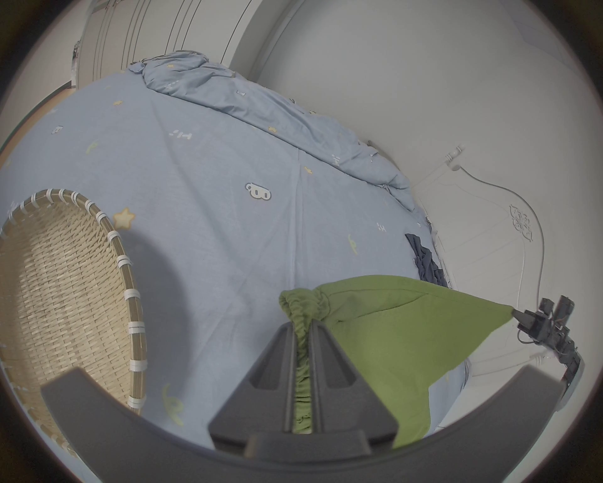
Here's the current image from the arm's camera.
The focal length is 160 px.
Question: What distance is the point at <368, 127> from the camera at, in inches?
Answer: 48.7

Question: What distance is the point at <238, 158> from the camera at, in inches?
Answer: 12.3

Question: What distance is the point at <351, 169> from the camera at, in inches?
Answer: 22.4

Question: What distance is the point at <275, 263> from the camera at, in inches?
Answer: 9.7

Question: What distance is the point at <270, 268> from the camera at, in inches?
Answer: 9.4

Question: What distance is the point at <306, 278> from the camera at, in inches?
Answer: 10.4

